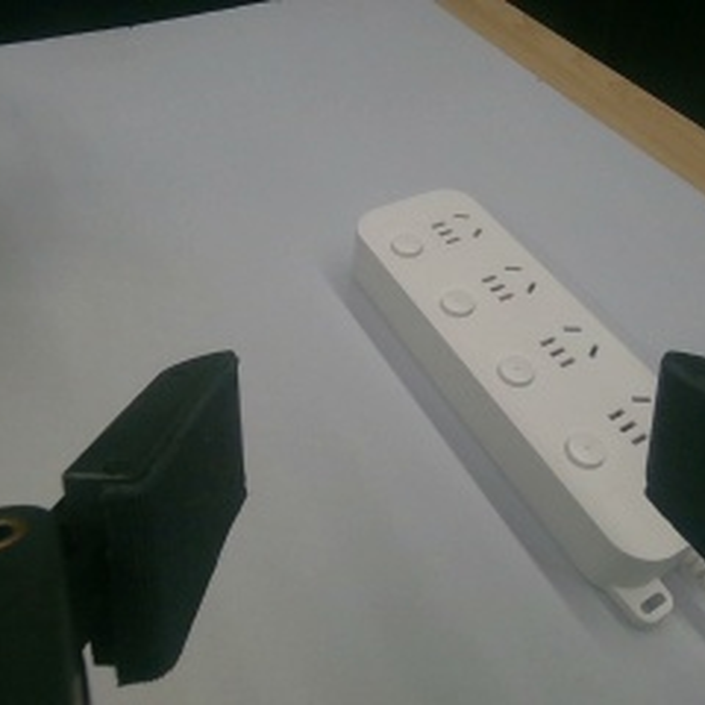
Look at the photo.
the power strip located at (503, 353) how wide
7.4 centimetres
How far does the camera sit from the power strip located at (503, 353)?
26.4 centimetres
